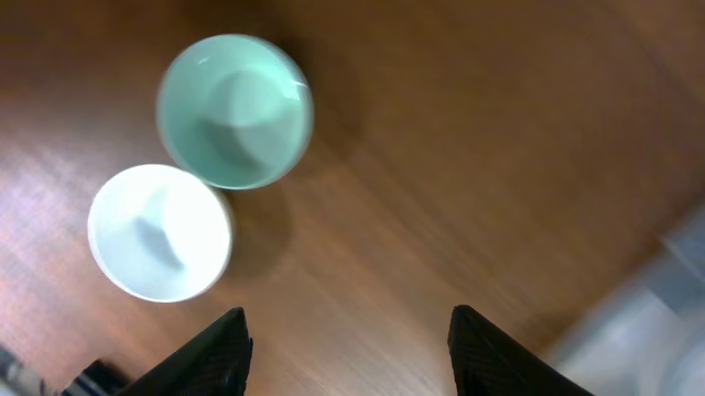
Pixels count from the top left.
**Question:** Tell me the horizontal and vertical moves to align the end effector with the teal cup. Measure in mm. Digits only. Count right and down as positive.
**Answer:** (-108, -10)

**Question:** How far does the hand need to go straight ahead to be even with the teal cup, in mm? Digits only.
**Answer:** 260

